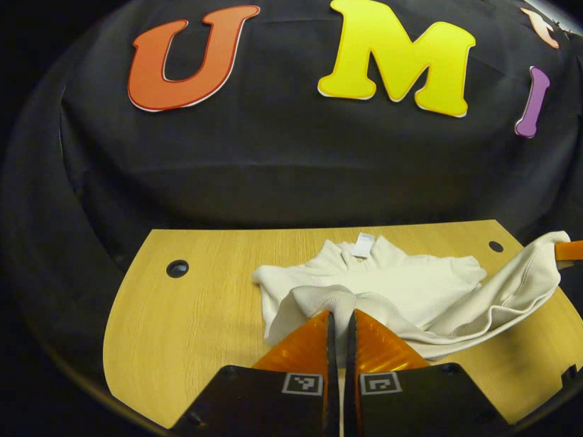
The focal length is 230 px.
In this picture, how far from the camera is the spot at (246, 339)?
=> about 30.5 cm
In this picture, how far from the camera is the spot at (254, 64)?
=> about 33.4 cm
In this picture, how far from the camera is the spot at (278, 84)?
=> about 35.8 cm
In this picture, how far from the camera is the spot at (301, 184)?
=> about 48.9 cm
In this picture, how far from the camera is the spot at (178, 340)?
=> about 29.6 cm
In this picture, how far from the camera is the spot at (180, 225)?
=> about 57.1 cm
